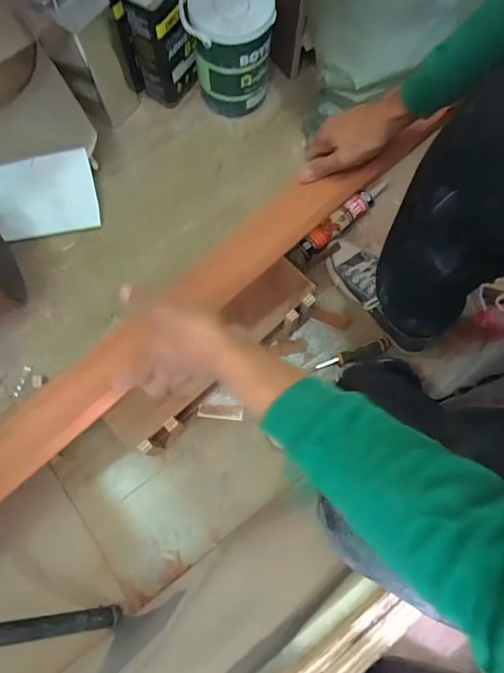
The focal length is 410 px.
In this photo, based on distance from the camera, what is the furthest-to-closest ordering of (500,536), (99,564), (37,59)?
(37,59) → (99,564) → (500,536)

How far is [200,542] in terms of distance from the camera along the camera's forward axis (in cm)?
75.8

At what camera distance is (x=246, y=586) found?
1.813ft

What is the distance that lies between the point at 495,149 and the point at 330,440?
363mm

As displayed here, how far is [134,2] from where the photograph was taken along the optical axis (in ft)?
2.534

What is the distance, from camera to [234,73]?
34.21 inches

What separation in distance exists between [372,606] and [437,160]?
47.6cm

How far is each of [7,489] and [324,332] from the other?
61.3cm

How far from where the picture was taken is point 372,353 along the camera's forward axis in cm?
84.8

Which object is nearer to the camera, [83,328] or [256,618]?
[256,618]

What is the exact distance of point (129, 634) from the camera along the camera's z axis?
656 mm

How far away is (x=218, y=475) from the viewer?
78.7 centimetres

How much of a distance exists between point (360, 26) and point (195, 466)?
0.858 meters

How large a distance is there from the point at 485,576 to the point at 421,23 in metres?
0.887

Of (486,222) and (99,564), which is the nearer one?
(486,222)

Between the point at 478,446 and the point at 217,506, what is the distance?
0.505m

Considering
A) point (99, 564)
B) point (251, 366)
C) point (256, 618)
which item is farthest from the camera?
point (99, 564)

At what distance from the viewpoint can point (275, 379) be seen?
13.65 inches

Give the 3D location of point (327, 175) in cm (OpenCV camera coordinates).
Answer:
(10.7, -22.9, 59.2)

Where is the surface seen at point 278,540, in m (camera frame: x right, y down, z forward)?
(0.041, 0.310, 0.630)

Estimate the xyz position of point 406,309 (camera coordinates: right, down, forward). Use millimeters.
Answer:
(270, -47, 725)

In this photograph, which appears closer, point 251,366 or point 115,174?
point 251,366

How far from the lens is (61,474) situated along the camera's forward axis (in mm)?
774
